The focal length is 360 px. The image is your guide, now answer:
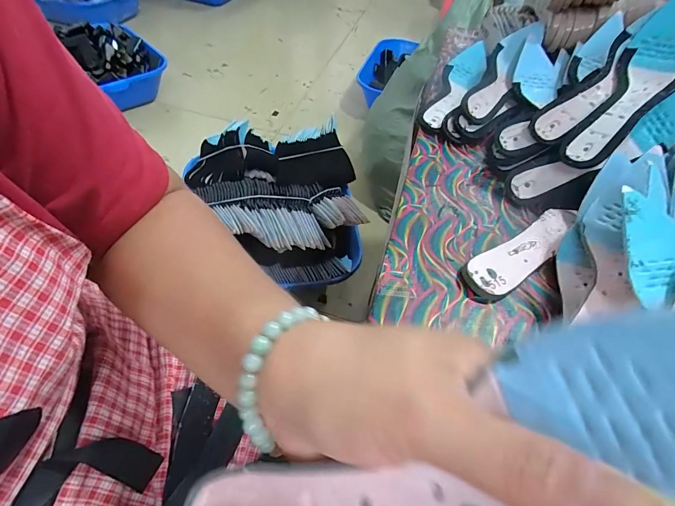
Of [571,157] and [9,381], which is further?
[571,157]

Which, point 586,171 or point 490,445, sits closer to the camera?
point 490,445

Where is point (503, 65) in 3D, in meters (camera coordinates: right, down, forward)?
(0.265, -0.300, 0.576)

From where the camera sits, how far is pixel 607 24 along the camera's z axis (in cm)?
52.2

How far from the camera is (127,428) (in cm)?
27.4

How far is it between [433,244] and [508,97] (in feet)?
1.025

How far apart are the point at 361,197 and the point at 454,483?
1.306m

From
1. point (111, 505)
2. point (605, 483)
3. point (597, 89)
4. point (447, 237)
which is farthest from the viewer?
point (597, 89)

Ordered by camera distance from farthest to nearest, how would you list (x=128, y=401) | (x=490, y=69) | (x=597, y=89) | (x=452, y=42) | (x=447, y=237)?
(x=452, y=42) → (x=490, y=69) → (x=597, y=89) → (x=447, y=237) → (x=128, y=401)

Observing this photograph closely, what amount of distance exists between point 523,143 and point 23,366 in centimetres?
50.5

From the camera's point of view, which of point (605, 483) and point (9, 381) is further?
point (9, 381)

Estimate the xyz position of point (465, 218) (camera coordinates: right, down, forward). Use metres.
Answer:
(0.145, -0.040, 0.409)

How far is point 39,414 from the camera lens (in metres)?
0.185

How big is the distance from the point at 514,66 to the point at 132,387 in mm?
661

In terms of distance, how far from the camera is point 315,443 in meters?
0.124

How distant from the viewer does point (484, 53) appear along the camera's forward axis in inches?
24.13

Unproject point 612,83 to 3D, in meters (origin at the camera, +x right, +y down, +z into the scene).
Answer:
(0.329, -0.202, 0.430)

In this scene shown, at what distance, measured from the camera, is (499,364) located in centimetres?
12.6

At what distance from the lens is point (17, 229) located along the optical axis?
17.0cm

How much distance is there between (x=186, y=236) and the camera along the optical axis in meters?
0.237

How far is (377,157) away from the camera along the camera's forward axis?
1.312 metres

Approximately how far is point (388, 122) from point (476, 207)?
35.76 inches
